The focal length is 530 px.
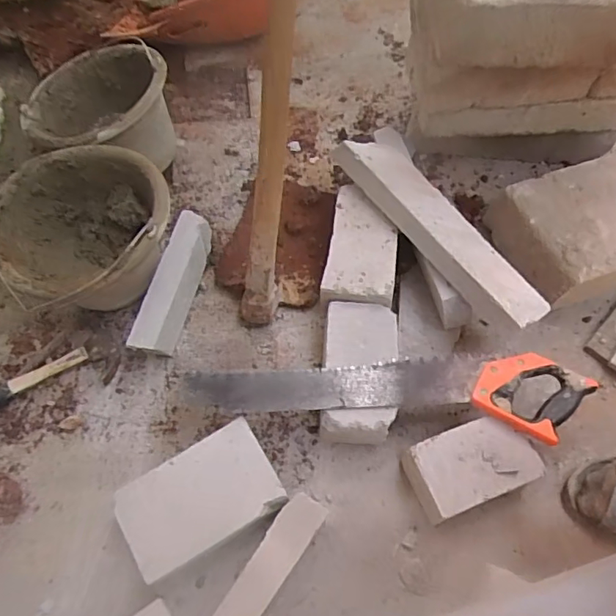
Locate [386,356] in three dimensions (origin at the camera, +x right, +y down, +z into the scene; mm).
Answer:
(111, 68, 757)

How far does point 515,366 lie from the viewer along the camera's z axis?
74.8 cm

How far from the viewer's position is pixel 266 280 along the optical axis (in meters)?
0.787

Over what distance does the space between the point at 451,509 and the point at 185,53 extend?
40.34 inches

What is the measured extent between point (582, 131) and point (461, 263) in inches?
15.58

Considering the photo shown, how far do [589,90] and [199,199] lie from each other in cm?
67.5

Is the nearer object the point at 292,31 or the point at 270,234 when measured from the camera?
the point at 270,234

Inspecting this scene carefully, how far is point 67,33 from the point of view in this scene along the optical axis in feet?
4.234

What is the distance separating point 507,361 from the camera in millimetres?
751

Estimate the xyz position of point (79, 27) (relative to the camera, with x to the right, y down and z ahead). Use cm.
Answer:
(-55.4, -68.0, 129.5)

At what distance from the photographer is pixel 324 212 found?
3.099 ft

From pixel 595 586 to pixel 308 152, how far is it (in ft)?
2.672

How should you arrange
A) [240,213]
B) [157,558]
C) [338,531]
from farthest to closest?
[240,213], [338,531], [157,558]

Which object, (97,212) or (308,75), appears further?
(308,75)

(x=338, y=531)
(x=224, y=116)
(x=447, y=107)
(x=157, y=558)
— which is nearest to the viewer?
(x=157, y=558)

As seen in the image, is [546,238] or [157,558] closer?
[157,558]

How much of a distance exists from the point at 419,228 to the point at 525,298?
17.6cm

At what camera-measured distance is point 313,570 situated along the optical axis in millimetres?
703

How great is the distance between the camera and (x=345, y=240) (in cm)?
82.0

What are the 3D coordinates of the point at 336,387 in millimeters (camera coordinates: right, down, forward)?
(39, 108, 725)

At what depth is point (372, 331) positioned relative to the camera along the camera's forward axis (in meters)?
0.779

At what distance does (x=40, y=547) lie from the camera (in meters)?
0.713

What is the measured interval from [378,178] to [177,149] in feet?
1.449
